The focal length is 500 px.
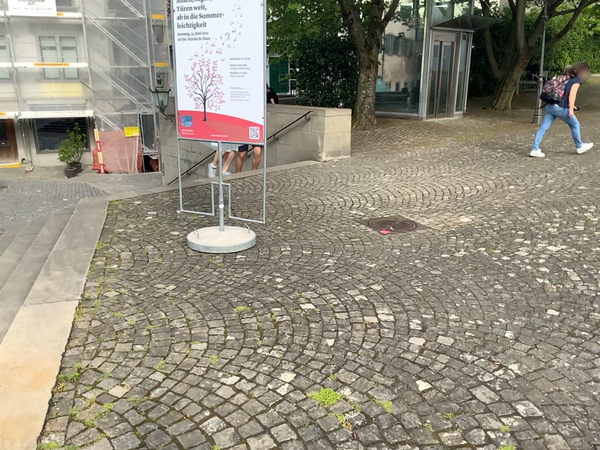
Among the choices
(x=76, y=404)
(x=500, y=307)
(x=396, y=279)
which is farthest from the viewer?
(x=396, y=279)

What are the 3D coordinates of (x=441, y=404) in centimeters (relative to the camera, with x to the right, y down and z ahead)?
(66, 84, 234)

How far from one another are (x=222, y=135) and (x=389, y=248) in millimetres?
1789

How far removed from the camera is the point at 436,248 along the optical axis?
4434mm

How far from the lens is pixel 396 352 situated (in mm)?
2790

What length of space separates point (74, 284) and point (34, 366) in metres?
1.11

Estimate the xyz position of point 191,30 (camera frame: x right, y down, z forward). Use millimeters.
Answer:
(-938, -1690, 4325)

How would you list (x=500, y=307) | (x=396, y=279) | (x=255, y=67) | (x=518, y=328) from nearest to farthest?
(x=518, y=328), (x=500, y=307), (x=396, y=279), (x=255, y=67)

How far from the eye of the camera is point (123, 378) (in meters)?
2.48

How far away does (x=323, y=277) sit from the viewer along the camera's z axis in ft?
12.7

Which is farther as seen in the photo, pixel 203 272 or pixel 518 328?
pixel 203 272

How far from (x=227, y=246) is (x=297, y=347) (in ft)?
5.94

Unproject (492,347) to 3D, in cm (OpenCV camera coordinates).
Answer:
(109, 70, 284)

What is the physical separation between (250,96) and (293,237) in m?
1.38

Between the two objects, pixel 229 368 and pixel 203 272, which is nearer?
pixel 229 368

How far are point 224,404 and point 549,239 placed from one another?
3.50m

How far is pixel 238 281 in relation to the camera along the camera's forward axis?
374cm

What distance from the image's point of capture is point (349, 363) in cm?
267

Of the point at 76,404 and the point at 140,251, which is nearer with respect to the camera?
the point at 76,404

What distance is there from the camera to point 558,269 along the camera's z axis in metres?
3.90

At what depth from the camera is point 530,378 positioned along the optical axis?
255cm

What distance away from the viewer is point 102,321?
3040mm

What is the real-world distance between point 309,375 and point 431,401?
0.61 m
